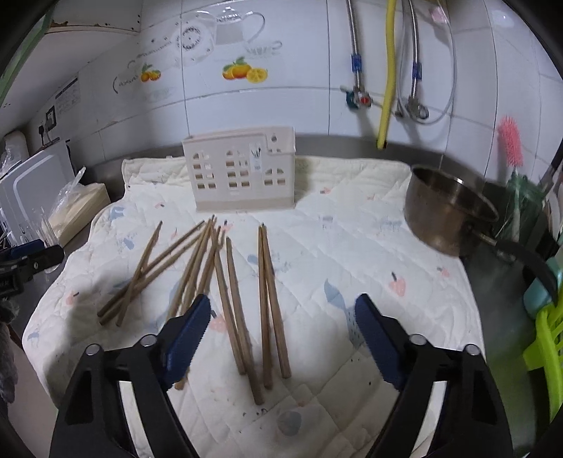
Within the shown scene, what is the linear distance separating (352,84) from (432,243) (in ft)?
1.185

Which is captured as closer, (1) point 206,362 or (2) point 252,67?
(1) point 206,362

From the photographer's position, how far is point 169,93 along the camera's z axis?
38.3cm

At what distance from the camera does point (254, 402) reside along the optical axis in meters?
0.143

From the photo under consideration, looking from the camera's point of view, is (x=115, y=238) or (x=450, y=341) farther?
(x=115, y=238)

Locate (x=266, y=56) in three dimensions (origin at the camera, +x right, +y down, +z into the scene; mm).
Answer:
(-31, -389, 337)

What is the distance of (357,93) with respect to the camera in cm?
32.8

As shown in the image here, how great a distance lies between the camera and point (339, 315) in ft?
0.698

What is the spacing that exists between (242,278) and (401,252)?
23.0cm

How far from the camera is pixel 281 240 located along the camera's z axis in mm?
319

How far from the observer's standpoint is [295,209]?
392mm

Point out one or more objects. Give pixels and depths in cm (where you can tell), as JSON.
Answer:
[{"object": "green rack", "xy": [545, 338]}, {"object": "steel saucepan", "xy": [447, 208], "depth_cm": 23.6}, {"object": "pink brush", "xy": [510, 141]}]

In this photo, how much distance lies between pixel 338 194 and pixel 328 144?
0.372 feet

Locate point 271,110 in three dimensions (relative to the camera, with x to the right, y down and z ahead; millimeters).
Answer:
(-20, -284, 417)

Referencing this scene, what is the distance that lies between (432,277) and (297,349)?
210 mm

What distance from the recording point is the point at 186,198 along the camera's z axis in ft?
1.476

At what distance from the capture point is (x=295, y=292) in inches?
9.52
